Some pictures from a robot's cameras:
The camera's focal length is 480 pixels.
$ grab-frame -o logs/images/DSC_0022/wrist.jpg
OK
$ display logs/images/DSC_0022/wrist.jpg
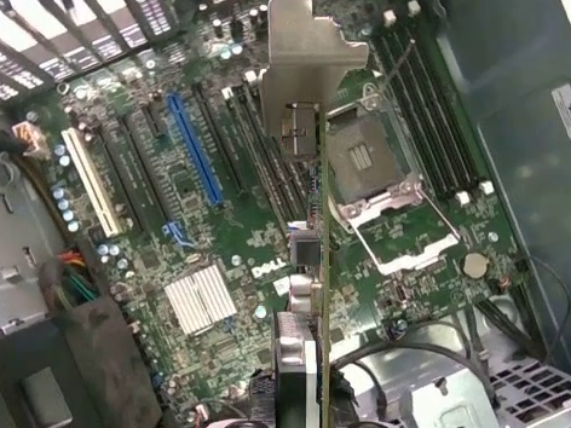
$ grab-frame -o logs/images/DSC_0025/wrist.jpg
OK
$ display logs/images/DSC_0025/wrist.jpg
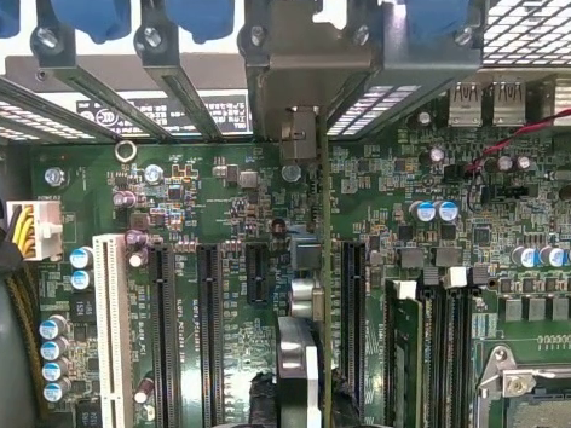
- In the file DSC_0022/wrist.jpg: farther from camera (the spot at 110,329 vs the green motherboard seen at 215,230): the green motherboard seen at 215,230
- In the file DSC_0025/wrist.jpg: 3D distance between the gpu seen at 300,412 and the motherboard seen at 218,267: 9 cm
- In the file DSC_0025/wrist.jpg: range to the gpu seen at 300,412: 13 cm
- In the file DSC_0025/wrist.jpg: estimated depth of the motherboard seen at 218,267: 20 cm
